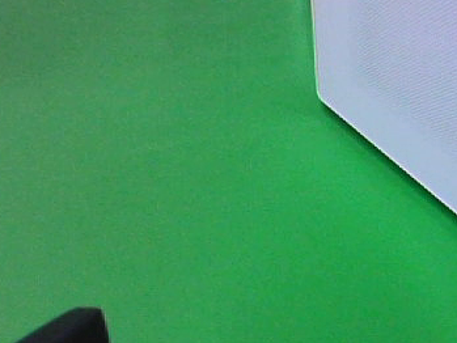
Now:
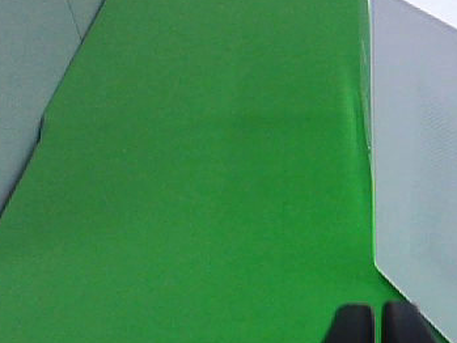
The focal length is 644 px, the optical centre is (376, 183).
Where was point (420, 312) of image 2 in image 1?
[361, 134]
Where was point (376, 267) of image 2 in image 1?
[320, 99]
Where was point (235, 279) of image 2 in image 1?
[185, 113]
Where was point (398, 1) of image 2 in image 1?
out of view
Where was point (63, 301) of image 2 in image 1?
[16, 136]
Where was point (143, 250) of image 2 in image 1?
[92, 91]
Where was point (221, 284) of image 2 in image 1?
[172, 118]
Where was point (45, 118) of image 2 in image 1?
out of view
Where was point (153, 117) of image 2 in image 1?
out of view
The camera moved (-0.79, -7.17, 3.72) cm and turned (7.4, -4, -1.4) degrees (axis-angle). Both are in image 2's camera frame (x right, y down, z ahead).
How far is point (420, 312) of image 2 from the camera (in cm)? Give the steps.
In image 1: (361, 134)
Lens distortion: small
With the camera's turn undone = (361, 134) rotated by (-7.4, 4, 1.4) degrees = (406, 218)
Parallax in y = 218 - 312 = -94 px
Pixels from centre = 218 - 183 = 35 px
Depth = (focal length * move down - pixels from centre * move ahead) / parallax = (644 * (-7.17) - 35 * 3.72) / (-94) = (-4617.48 - 130.2) / (-94) = -4747.68 / (-94) = 50.5 cm
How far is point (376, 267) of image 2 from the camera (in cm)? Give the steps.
In image 1: (320, 99)
Lens distortion: small
With the camera's turn undone = (320, 99) rotated by (-7.4, 4, 1.4) degrees = (366, 182)
Parallax in y = 182 - 267 = -85 px
Pixels from centre = 182 - 183 = -1 px
Depth = (focal length * move down - pixels from centre * move ahead) / parallax = (644 * (-7.17) - (-1) * 3.72) / (-85) = (-4617.48 - (-3.72)) / (-85) = -4613.76 / (-85) = 54.3 cm
